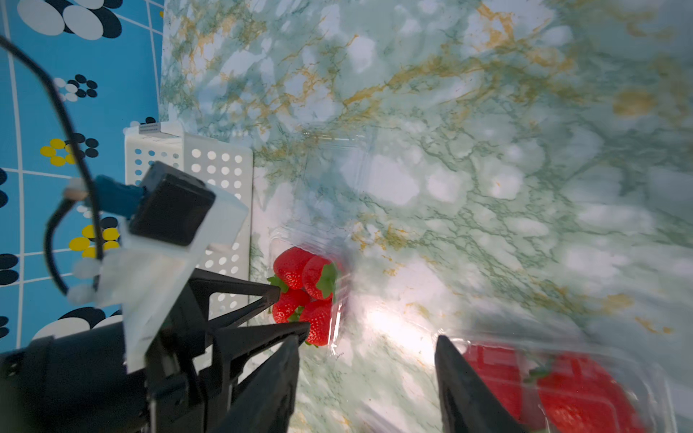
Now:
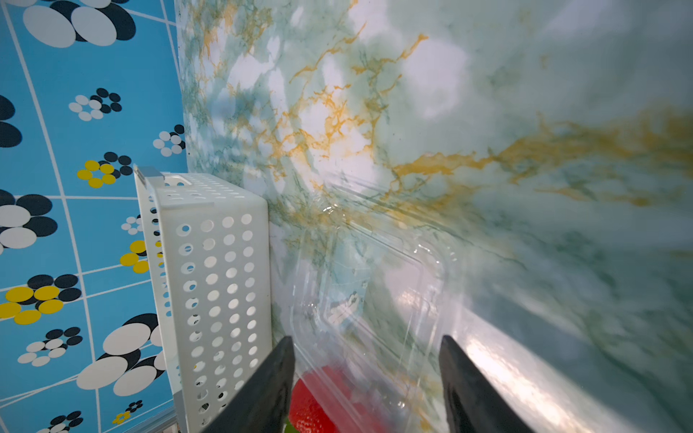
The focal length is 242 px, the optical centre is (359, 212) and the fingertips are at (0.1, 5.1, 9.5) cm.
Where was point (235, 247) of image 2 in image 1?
[228, 178]
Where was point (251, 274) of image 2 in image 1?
[238, 203]
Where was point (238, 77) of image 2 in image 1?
[231, 66]
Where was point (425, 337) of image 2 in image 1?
[361, 189]
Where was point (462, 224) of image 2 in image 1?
[376, 119]
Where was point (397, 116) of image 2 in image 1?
[345, 74]
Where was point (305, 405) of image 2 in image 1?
[287, 259]
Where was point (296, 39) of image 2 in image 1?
[284, 39]
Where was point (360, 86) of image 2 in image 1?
[325, 61]
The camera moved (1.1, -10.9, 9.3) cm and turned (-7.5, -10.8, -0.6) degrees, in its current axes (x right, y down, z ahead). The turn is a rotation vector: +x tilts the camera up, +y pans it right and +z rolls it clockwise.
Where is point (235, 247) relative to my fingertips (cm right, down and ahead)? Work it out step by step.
In image 1: (228, 178)
Lens distortion: small
With the camera's turn undone = (228, 178) rotated by (7.5, 10.8, 0.6) degrees = (280, 148)
Shift in y = 148 - 247 = -99 px
Pixels from centre = 148 - 212 = -64 px
Depth = (focal length * move down - pixels from centre * move ahead) / shift = (242 * (-10.9) - (-64) * 9.3) / (-99) = (-2637.8 - (-595.2)) / (-99) = -2042.6 / (-99) = 20.6 cm
Right of the camera ≈ -10.6 cm
Down from the camera ≈ 2.8 cm
Offset = (right, down, depth) - fingertips = (-10.6, 2.8, 20.6) - (0.1, 5.1, 9.5) = (-10.7, -2.3, 11.1) cm
Would closing now pinch that exact spot? no
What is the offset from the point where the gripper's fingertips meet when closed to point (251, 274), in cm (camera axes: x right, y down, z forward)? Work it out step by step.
In image 1: (238, 203)
Lens distortion: small
With the camera's turn undone = (238, 203) rotated by (7.5, 10.8, 0.6) degrees = (290, 172)
Shift in y = 172 - 274 = -102 px
Pixels from centre = 172 - 212 = -40 px
Depth = (focal length * move down - pixels from centre * move ahead) / shift = (242 * (-10.9) - (-40) * 9.3) / (-102) = (-2637.8 - (-372)) / (-102) = -2265.8 / (-102) = 22.2 cm
Right of the camera ≈ -10.0 cm
Down from the camera ≈ 5.4 cm
Offset = (right, down, depth) - fingertips = (-10.0, 5.4, 22.2) - (0.1, 5.1, 9.5) = (-10.1, 0.3, 12.7) cm
Would closing now pinch that exact spot? no
